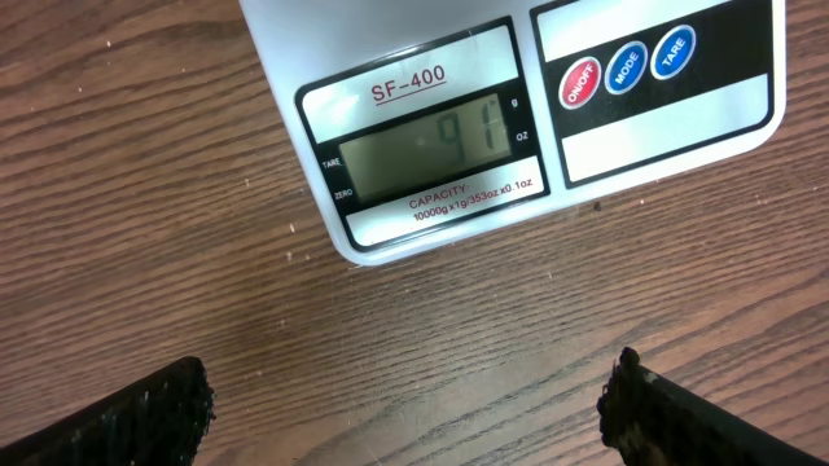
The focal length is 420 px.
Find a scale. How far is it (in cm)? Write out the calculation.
Position in the image: (482, 111)
Endpoints: (289, 132), (772, 132)
Span in pixels = 772 - 289 = 483 px
Physical span: about 15.4 cm
Distance = focal length * physical span / span in pixels = 420 * 15.4 / 483 = 13.4 cm
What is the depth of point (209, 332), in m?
0.17
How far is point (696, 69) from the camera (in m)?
0.13
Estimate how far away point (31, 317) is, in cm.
16.4
